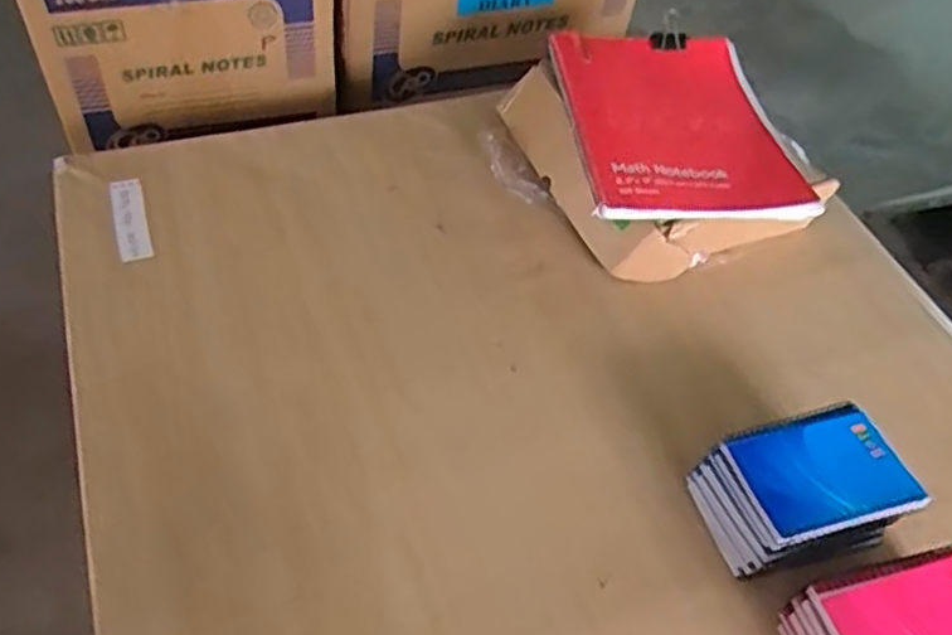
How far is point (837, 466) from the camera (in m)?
0.614
